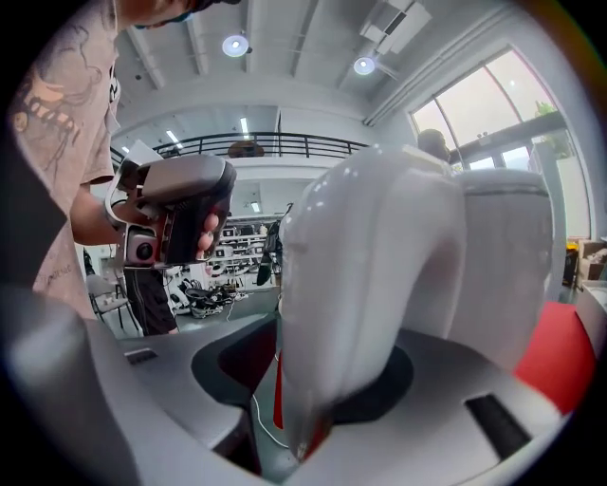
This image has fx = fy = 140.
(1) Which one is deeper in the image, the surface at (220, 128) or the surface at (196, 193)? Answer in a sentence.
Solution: The surface at (220, 128) is farther.
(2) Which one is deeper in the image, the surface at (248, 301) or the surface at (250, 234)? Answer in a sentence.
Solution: The surface at (250, 234) is farther.
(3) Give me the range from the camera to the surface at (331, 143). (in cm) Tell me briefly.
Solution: Depth: 283 cm.
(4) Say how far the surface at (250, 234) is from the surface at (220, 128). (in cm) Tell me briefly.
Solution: 357 cm
